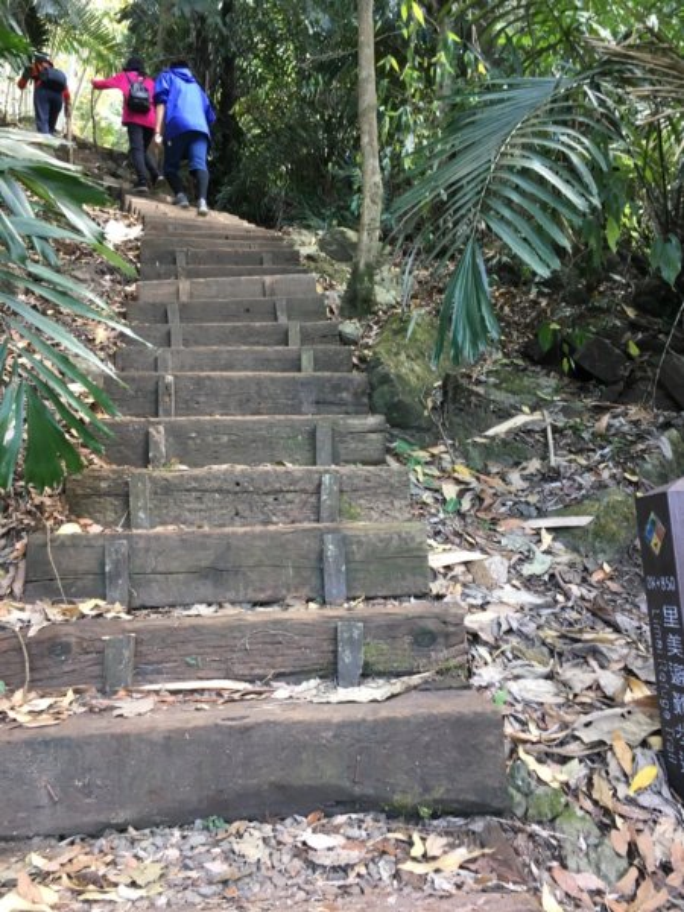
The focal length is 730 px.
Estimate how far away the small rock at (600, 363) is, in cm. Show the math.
Edges: (581, 344), (622, 379)
Actual size ≈ 30.9 cm
Size in pixels = sqrt((622 - 581)^2 + (379 - 344)^2) = 54 px
Distance = focal length * actual size / size in pixels = 730 * 30.9 / 54 = 417.7 cm
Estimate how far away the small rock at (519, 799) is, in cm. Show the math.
Edges: (515, 787), (517, 818)
Actual size ≈ 8.6 cm
Size in pixels = sqrt((517 - 515)^2 + (818 - 787)^2) = 31 px
Distance = focal length * actual size / size in pixels = 730 * 8.6 / 31 = 202.5 cm
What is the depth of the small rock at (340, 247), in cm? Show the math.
Edges: (318, 245), (357, 245)
Actual size ≈ 32.5 cm
Size in pixels = 357 - 318 = 39 px
Distance = focal length * actual size / size in pixels = 730 * 32.5 / 39 = 608.3 cm
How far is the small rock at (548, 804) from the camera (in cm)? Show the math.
Edges: (526, 804), (565, 804)
Actual size ≈ 10.7 cm
Size in pixels = 565 - 526 = 39 px
Distance = focal length * actual size / size in pixels = 730 * 10.7 / 39 = 200.3 cm
